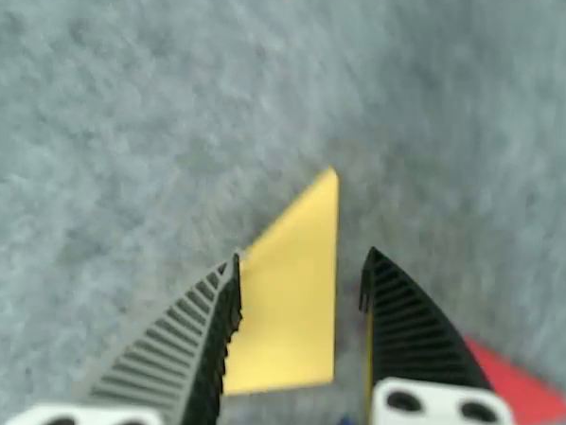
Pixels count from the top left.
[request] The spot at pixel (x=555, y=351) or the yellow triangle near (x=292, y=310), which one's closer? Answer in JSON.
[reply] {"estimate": "yellow triangle near (x=292, y=310)"}
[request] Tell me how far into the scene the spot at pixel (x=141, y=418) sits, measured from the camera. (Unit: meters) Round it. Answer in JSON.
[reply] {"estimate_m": 0.07}
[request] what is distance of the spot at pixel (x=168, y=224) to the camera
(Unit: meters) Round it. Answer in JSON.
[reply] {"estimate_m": 0.13}
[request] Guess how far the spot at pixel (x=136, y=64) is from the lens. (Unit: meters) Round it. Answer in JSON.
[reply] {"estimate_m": 0.12}
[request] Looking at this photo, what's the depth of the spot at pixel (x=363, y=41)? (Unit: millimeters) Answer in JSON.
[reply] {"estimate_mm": 136}
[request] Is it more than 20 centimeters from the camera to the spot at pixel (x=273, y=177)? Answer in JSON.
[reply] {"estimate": false}
